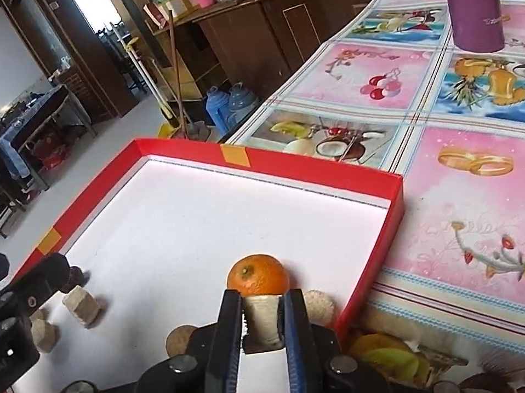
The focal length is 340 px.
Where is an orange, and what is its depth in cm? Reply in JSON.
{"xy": [256, 273], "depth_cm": 15.9}
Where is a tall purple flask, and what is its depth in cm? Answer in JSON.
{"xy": [481, 19], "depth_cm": 24.7}
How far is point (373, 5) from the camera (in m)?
0.452
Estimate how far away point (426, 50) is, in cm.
31.3
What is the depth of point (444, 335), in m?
0.132
